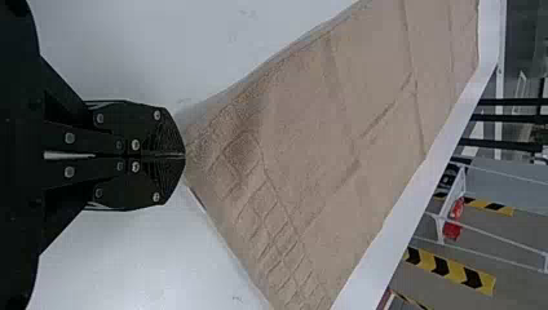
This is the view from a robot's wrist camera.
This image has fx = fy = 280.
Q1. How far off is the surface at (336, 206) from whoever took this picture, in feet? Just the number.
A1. 1.2

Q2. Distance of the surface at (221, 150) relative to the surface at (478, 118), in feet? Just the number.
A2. 8.6

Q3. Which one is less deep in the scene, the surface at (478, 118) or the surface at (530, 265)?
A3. surface at (530, 265)

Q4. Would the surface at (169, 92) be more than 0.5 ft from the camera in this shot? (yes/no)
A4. Yes

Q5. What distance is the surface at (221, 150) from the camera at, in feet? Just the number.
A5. 0.8

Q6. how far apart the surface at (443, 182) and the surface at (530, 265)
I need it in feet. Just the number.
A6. 2.9

